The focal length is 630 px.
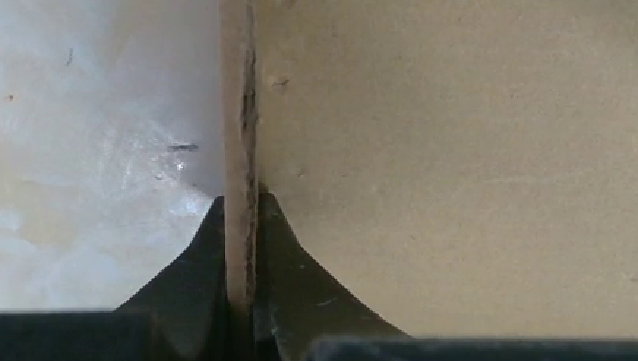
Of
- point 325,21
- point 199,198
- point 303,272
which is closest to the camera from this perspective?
point 303,272

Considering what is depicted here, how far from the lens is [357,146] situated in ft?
0.480

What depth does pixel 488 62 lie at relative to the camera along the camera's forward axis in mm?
137

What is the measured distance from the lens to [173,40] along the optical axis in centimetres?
13.3

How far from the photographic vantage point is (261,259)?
10.3 cm

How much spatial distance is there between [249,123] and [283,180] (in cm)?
1.7

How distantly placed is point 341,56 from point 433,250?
55 mm

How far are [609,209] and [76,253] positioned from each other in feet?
0.427

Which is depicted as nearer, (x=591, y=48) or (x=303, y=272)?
(x=303, y=272)

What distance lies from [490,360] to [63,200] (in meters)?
0.138

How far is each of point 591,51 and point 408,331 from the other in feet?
0.268

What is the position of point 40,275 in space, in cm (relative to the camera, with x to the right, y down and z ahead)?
(-7.4, 2.5, 16.3)

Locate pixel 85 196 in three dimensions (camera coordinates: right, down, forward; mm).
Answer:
(-58, 4, 151)

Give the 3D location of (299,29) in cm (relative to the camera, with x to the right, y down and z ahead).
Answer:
(-0.4, -3.2, 13.2)

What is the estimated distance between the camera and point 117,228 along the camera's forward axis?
0.512 ft

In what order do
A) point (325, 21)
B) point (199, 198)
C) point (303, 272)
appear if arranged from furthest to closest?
point (199, 198) > point (325, 21) > point (303, 272)

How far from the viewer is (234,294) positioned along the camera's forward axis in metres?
0.089

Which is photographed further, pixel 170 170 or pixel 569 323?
pixel 569 323

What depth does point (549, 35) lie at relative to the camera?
13.5 centimetres

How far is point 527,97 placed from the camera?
0.464 ft

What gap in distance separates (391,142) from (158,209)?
0.058 m

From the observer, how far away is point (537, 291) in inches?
6.57

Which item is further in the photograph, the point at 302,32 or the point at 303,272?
the point at 302,32
